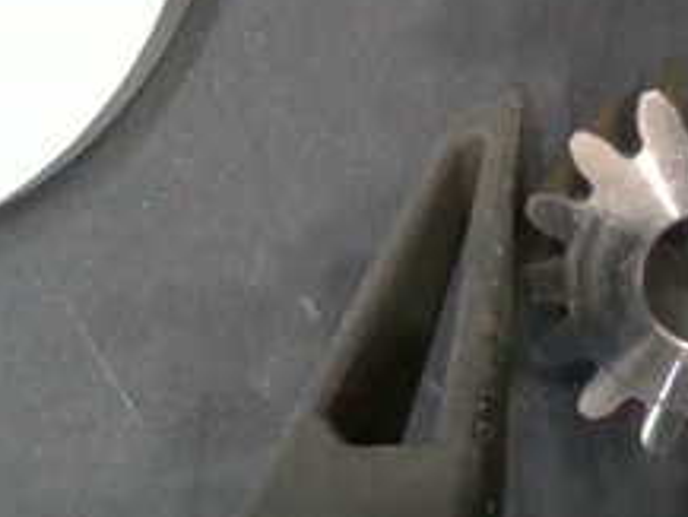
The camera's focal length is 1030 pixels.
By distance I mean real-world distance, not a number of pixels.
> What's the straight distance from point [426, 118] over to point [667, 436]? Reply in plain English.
Just about 5.0cm.
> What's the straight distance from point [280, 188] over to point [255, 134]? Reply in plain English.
The distance is about 0.8cm.
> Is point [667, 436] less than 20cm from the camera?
Yep
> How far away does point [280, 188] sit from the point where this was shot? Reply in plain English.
Estimated at 14.3cm.
